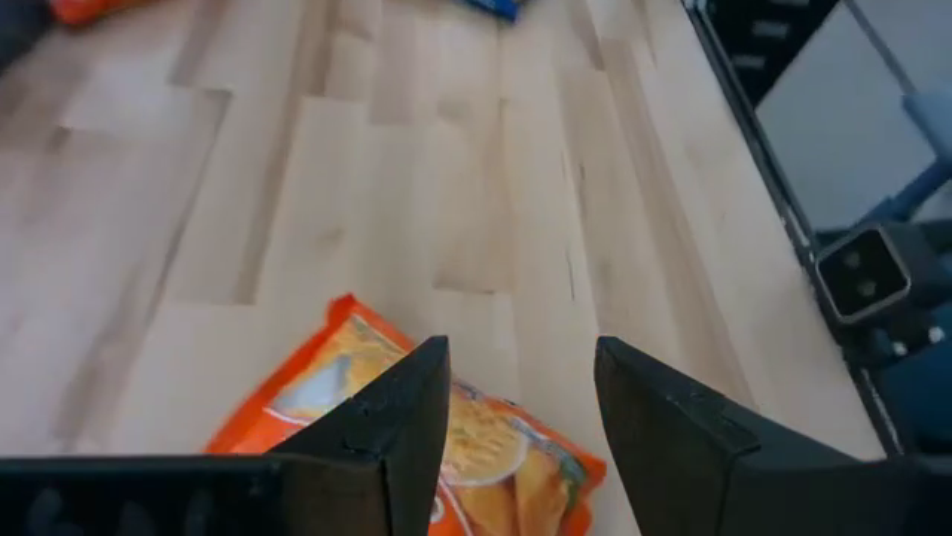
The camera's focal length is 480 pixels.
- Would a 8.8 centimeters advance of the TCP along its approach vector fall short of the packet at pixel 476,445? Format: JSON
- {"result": false}
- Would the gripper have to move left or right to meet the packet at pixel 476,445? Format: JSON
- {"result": "left"}
